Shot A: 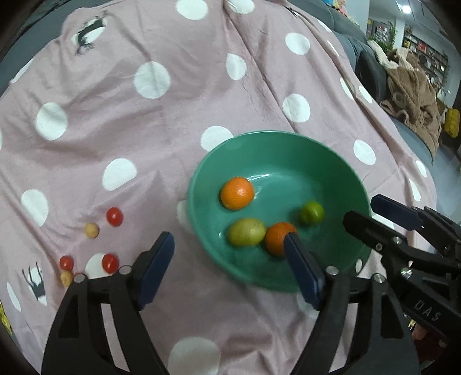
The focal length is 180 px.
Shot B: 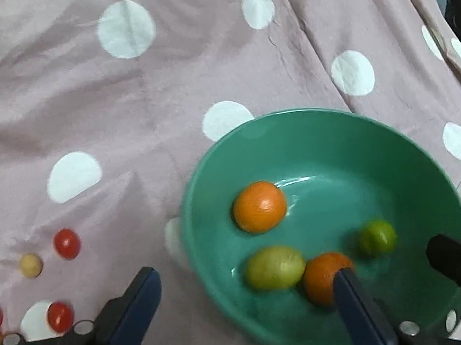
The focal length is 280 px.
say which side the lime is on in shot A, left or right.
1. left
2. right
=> 2.
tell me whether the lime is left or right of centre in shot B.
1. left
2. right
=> 2.
